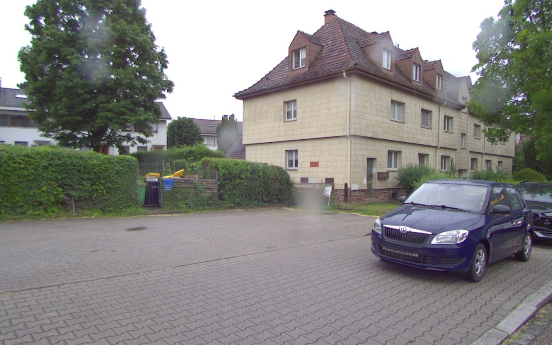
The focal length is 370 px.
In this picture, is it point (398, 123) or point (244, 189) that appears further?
point (398, 123)

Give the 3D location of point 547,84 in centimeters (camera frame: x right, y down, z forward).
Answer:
(936, -292, 1312)

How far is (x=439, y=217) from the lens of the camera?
553 cm

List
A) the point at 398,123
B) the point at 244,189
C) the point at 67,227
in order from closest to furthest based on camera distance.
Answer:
the point at 67,227
the point at 244,189
the point at 398,123

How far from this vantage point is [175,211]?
13202 millimetres

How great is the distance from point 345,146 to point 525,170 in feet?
68.2

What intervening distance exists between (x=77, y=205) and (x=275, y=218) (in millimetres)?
6470

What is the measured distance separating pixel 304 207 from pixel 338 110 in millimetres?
4933

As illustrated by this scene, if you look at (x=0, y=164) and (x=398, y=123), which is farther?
(x=398, y=123)

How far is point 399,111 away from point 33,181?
18.0m

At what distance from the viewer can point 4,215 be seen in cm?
998

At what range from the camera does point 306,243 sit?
7622mm

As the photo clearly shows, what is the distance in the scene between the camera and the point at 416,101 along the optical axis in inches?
861

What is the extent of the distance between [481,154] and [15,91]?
1882 inches

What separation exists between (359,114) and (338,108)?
105 cm

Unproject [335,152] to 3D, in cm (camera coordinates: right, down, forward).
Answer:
(296, -95, 1837)

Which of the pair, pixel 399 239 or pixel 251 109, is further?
pixel 251 109

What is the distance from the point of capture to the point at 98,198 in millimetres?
11879

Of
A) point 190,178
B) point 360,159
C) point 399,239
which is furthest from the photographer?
point 360,159

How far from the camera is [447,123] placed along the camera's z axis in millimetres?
25831

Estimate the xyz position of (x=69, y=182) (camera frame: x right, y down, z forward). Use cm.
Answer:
(-654, 30, 1131)

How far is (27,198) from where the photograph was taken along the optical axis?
34.4 feet

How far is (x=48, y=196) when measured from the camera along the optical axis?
10.8 metres
